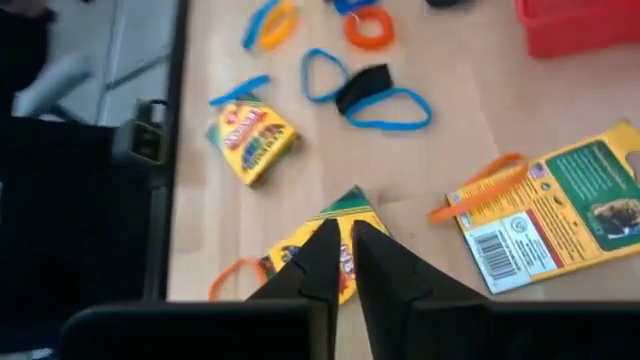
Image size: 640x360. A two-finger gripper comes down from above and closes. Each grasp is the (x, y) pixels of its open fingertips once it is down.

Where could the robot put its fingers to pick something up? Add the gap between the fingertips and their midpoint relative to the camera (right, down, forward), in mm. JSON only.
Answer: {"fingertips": [[361, 62], [372, 117]], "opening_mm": 62, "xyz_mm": [44, -82, 297]}

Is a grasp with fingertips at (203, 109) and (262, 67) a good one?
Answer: No

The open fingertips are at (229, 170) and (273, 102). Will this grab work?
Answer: Yes

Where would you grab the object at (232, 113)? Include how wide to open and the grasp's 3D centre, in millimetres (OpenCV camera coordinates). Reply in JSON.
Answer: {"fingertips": [[215, 155], [279, 107]], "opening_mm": 90, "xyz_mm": [-77, -50, 349]}

